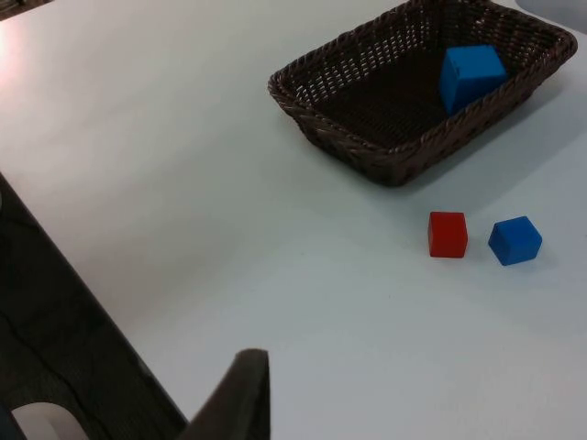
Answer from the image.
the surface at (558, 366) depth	41.9cm.
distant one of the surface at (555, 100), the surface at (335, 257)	The surface at (555, 100).
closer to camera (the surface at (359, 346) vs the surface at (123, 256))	The surface at (359, 346).
